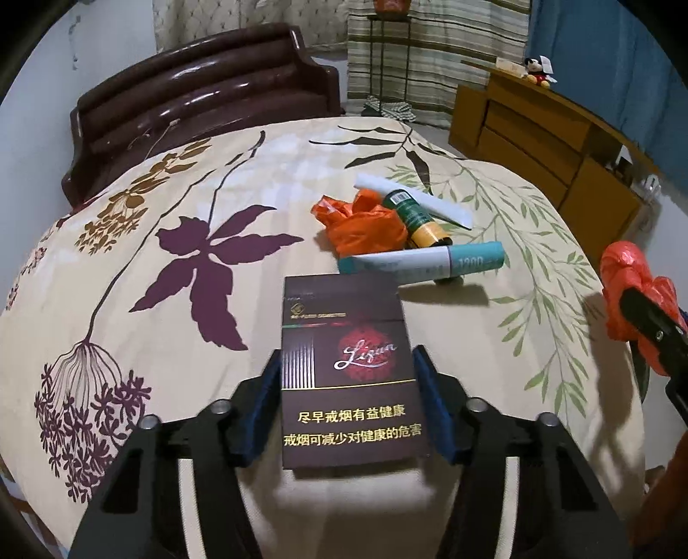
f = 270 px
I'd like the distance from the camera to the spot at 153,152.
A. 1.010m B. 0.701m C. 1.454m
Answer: A
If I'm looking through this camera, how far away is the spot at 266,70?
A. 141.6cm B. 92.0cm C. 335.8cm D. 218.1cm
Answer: A
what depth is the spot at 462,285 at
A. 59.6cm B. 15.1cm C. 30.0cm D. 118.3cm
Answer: B
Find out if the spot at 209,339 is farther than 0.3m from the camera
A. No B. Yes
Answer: A
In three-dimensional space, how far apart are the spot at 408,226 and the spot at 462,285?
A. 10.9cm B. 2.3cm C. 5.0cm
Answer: C
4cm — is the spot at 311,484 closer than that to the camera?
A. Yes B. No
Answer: B
